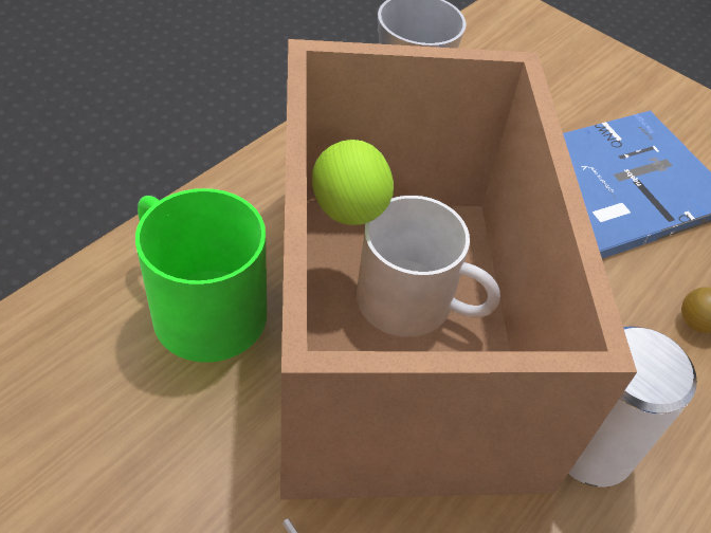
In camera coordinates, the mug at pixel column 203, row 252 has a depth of 65cm.
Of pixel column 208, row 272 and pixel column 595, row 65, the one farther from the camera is pixel column 595, row 65.
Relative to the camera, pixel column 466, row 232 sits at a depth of 61cm.
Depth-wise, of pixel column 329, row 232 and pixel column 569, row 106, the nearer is pixel column 329, row 232.
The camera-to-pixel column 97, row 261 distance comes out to 67cm.
